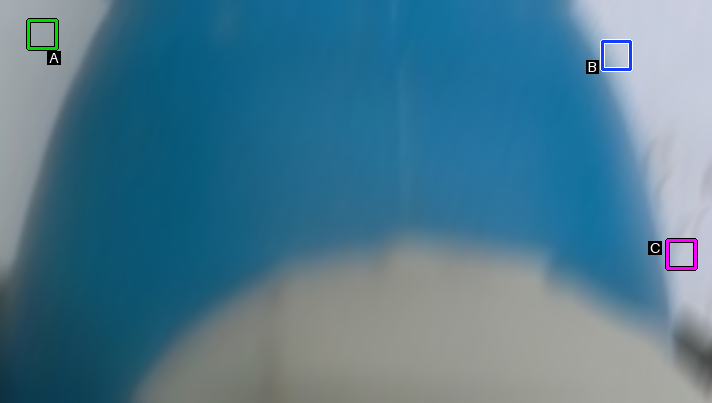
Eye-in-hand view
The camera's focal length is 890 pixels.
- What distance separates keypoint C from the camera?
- Its depth is about 0.462 metres.
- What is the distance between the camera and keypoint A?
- The camera is 0.411 metres from keypoint A.
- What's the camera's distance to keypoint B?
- Around 0.456 metres.
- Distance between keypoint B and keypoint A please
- Somewhere around 0.275 metres.
